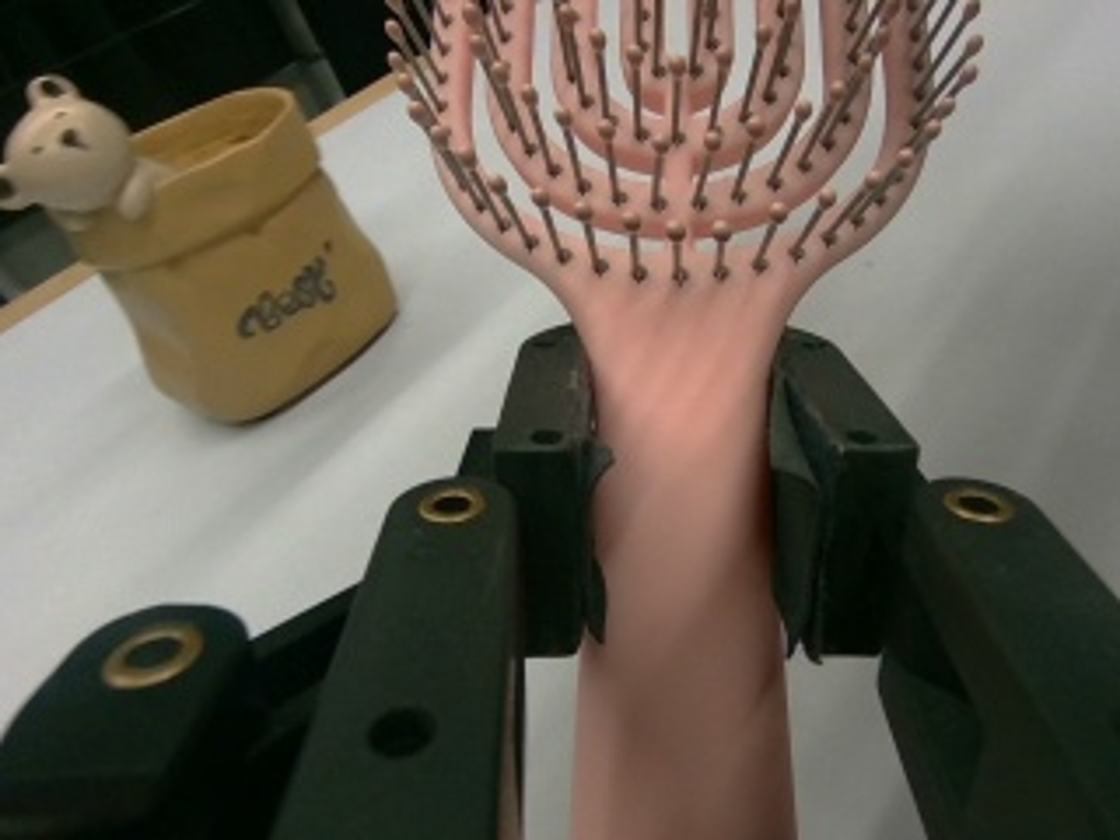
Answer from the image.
Prompt: At what distance from the camera does the tan pouch at pixel (243, 271) appear?
Response: 22.0 cm.

Prompt: What's the minimum gripper opening that fits around the tan pouch at pixel (243, 271)?
Response: 7.0 cm.

Prompt: The tan pouch at pixel (243, 271) length?
Response: 10.0 cm.

